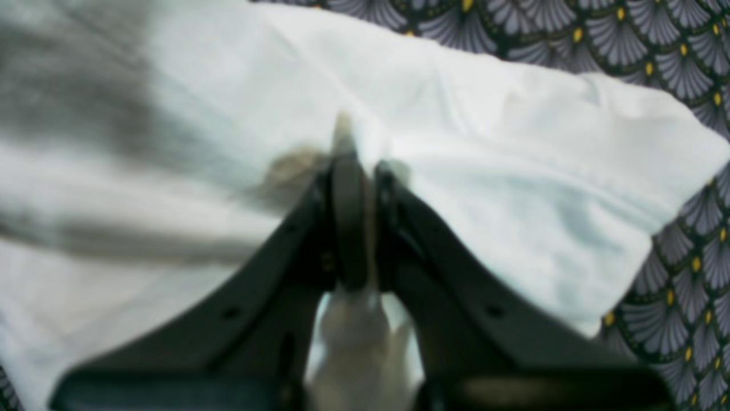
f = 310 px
[INFO] viewer distance to the surface at x=512, y=241: 119 mm
[INFO] depth at the surface at x=96, y=229: 101 mm
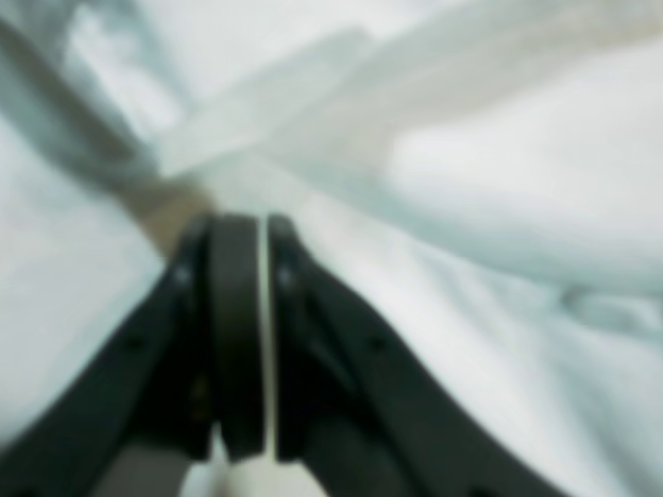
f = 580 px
[INFO] viewer distance to the surface at x=200, y=6: 136 mm
[INFO] depth at the surface at x=440, y=233: 142 mm
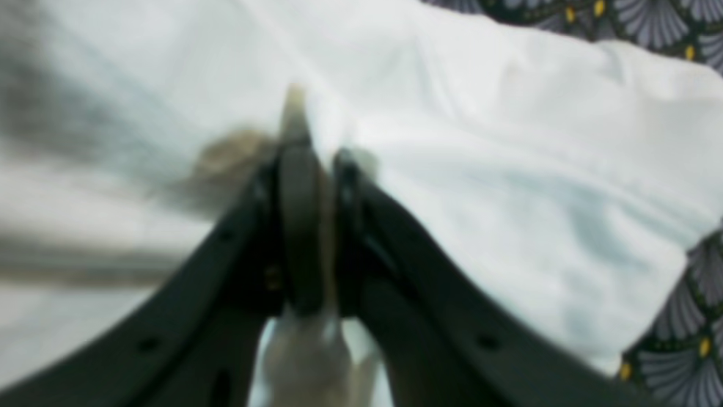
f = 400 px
[INFO] viewer distance to the surface at x=287, y=116: 115 mm
[INFO] depth at the surface at x=392, y=163: 118 mm
